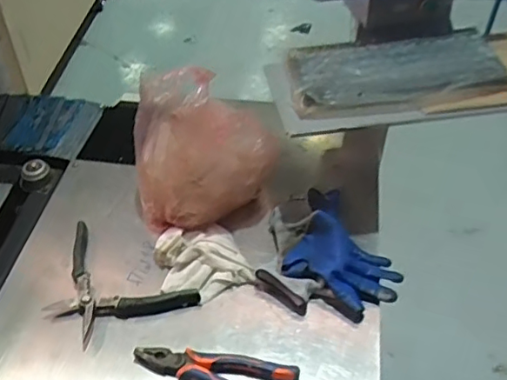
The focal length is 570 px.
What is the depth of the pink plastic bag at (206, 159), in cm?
81.4
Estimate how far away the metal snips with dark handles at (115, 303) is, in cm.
76.7
